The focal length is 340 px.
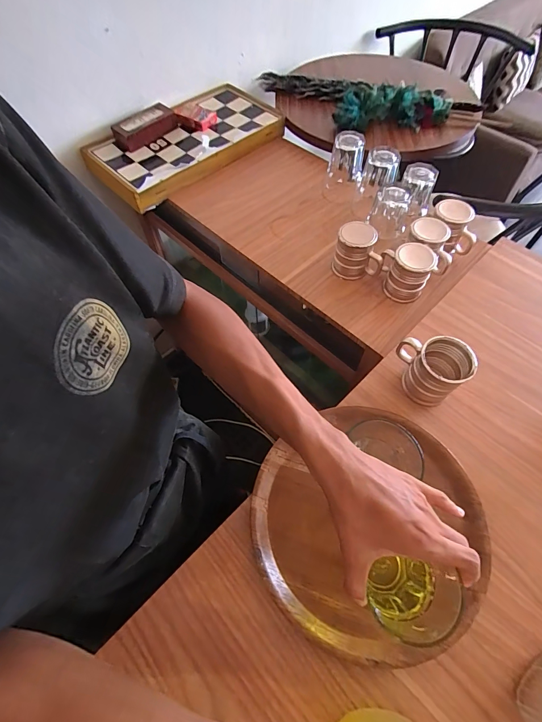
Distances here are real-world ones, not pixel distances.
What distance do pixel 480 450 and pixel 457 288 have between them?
30.9cm

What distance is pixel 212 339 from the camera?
0.355 metres

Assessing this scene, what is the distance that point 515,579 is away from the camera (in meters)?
0.423

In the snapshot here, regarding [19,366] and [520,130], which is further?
[520,130]

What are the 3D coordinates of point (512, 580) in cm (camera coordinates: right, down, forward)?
(29.9, 27.2, 42.2)

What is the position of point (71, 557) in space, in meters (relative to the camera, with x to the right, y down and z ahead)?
(-0.177, 0.174, 0.303)

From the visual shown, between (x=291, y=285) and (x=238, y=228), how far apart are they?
0.220 meters

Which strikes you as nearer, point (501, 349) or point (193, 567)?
point (193, 567)

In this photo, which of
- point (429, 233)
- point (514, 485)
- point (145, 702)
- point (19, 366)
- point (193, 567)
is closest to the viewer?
point (19, 366)

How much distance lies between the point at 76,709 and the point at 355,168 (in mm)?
975

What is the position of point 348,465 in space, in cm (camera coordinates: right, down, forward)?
(6.6, 9.0, 29.2)

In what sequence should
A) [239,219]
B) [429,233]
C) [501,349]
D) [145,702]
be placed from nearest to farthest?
[145,702] → [501,349] → [429,233] → [239,219]

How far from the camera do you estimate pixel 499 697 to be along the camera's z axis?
37.0 centimetres

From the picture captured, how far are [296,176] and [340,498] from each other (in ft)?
2.795

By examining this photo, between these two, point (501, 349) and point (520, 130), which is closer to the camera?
point (501, 349)

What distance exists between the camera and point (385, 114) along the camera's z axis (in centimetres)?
93.7

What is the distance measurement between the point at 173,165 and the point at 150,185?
3.23 inches

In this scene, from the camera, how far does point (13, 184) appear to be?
19.6cm

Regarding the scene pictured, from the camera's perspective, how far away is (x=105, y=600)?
413 mm

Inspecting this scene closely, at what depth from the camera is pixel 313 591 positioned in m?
0.411

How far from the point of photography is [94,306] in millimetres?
262

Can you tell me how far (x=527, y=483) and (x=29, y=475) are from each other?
584 mm

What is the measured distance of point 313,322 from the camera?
83.8cm
